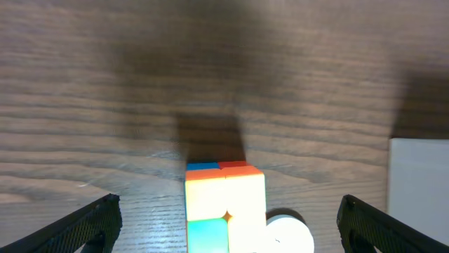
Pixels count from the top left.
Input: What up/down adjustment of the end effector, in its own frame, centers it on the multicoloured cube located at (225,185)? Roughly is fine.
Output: It's 2 cm down.
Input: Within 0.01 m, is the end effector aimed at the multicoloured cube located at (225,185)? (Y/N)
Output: N
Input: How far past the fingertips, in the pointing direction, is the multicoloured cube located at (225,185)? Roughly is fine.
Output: Around 4 cm forward.
